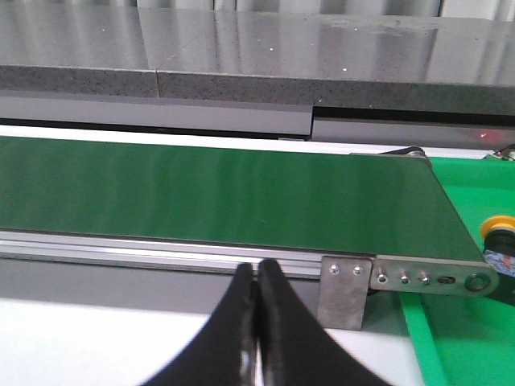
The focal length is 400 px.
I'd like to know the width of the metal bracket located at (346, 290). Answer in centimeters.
3.3

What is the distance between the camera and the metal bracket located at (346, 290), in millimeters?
286

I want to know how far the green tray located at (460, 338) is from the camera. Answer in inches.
11.7

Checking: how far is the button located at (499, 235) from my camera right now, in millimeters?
355

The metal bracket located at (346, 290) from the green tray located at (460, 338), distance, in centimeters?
9.5

